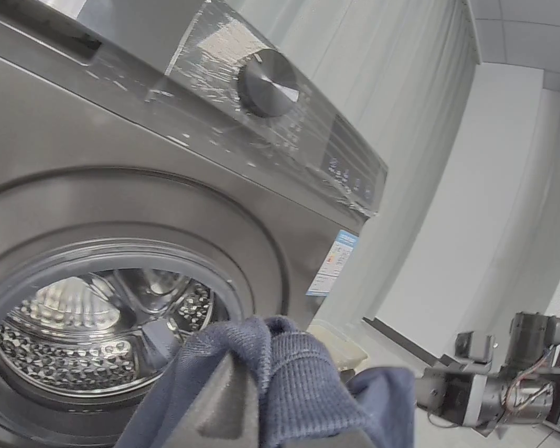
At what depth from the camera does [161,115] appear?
0.18m

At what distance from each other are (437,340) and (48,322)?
257.9 centimetres

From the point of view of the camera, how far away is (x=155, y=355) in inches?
20.02

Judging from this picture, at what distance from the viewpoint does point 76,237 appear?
181 mm

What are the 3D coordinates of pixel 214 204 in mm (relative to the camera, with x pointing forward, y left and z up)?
(251, 61, 18)

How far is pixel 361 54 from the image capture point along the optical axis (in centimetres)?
104.1

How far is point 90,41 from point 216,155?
129 millimetres

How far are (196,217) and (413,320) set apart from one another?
2493 mm

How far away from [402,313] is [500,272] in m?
0.92

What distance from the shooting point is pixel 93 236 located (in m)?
0.19

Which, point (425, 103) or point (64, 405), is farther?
point (425, 103)

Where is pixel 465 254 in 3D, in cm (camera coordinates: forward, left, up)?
(209.8, -158.2, -28.9)

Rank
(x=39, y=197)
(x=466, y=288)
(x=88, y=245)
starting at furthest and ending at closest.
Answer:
(x=466, y=288) → (x=88, y=245) → (x=39, y=197)

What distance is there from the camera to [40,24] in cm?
10.2

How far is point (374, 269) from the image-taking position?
1.97 meters

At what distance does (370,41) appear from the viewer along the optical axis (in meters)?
1.05

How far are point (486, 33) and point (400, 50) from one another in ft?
6.27

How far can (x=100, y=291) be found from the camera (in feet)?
1.62

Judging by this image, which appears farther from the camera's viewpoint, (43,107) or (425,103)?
(425,103)

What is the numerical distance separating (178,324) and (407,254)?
2229 millimetres

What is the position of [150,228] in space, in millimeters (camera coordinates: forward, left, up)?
(223, 113, -6)

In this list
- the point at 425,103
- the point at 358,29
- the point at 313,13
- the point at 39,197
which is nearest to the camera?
the point at 39,197

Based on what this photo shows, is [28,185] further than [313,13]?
No
